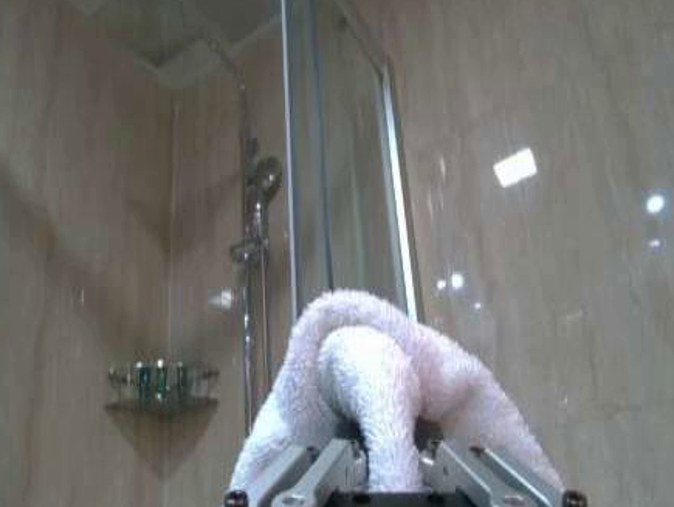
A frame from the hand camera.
Operator: Can you tell how far the spot at pixel (56, 379) is from the camera in metres? Answer in JSON.
Robot: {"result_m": 1.20}
Operator: does the towel at (364, 372) exceed 0.09 meters in distance from the camera
Answer in JSON.
Robot: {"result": true}
Operator: Which is closer to the camera if you compare the spot at pixel (70, 37) and the spot at pixel (436, 113)? Answer in JSON.
Robot: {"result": "spot at pixel (436, 113)"}
